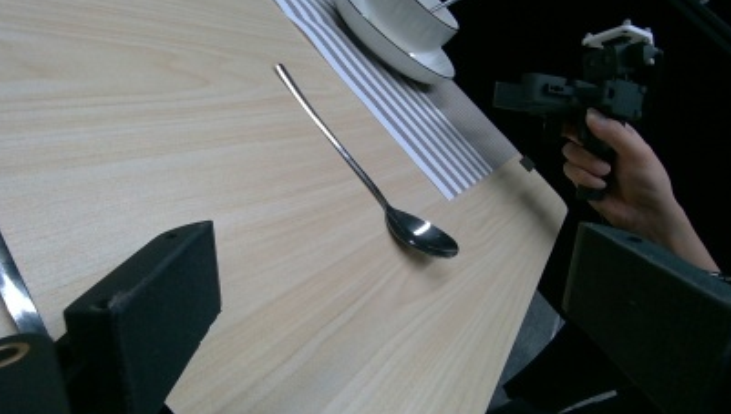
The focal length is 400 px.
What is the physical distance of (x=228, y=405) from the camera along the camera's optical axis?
0.419 ft

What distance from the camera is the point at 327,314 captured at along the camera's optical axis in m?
0.177

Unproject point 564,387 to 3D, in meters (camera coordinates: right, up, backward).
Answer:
(0.250, -0.227, -0.497)

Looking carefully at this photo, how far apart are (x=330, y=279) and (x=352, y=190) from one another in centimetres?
7.6

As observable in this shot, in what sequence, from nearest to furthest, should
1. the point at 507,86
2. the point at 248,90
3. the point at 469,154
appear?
the point at 248,90
the point at 507,86
the point at 469,154

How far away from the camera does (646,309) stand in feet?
0.237

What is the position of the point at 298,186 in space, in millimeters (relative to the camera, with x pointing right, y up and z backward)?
(-38, 11, -221)

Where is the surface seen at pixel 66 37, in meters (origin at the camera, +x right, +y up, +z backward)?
(-0.142, 0.081, -0.184)

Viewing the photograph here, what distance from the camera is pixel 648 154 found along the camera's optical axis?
37.5cm

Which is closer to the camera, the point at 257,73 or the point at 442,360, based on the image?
the point at 442,360

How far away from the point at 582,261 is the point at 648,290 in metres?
0.018

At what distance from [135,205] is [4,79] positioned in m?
0.071

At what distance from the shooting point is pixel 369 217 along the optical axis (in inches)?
9.58

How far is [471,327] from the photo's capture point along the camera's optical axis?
23.7 cm

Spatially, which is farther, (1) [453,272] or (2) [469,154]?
(2) [469,154]

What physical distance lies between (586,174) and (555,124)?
63 mm

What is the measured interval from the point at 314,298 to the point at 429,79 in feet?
1.119

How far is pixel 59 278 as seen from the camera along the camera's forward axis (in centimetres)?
12.0

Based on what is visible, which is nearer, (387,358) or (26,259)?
(26,259)

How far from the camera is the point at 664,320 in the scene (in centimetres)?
6.8

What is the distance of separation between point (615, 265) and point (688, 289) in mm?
15

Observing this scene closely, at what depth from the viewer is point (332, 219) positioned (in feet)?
0.726

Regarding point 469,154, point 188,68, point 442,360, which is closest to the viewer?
point 442,360
